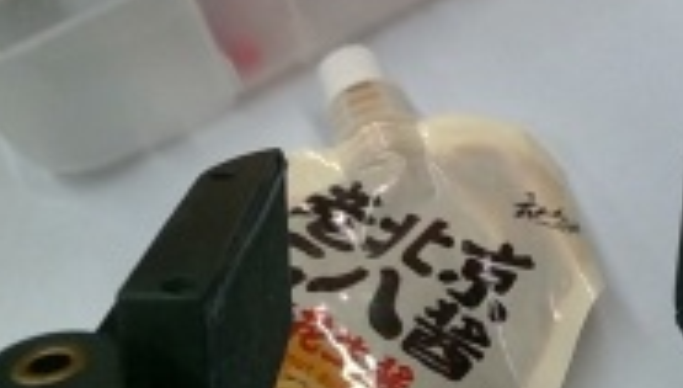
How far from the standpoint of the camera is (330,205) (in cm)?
18.9

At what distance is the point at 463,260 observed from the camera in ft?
0.556

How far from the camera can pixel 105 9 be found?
0.191 metres

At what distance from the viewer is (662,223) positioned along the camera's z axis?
17.4cm

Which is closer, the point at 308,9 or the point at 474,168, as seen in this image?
the point at 474,168

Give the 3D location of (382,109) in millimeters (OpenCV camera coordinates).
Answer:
(11, -22, 202)

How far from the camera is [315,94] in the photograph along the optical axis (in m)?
0.233

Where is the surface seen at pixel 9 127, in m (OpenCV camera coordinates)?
(-0.084, -0.017, 0.211)

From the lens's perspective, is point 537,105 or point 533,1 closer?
point 537,105

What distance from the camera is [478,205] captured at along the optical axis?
0.591 feet

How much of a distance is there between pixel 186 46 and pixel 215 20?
0.010 m

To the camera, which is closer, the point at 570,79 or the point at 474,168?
the point at 474,168

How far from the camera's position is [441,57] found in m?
0.231

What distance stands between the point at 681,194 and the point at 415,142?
0.064 m

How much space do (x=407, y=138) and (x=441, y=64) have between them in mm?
41

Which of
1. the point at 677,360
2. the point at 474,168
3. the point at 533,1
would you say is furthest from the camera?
the point at 533,1

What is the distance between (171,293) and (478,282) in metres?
0.103

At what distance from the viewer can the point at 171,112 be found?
8.87 inches

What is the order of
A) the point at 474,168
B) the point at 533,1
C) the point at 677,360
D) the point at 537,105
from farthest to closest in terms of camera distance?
1. the point at 533,1
2. the point at 537,105
3. the point at 474,168
4. the point at 677,360

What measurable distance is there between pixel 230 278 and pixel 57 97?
145mm

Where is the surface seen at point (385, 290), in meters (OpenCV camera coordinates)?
(0.009, 0.019, 0.164)

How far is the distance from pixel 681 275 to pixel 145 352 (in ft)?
0.209

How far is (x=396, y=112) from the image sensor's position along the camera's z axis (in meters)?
0.202
